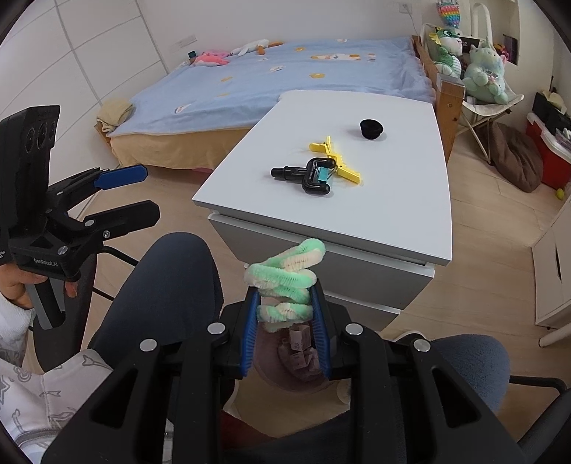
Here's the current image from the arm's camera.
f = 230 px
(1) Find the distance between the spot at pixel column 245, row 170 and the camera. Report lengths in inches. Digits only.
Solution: 12.9
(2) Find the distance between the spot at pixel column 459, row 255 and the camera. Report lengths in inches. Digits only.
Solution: 24.9
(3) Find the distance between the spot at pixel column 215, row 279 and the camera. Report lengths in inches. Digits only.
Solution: 14.8
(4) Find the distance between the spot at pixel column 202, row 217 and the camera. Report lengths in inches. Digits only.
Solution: 39.4
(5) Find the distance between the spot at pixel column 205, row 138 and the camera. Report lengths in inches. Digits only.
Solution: 30.8
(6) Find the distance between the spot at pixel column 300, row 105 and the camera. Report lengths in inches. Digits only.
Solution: 16.8
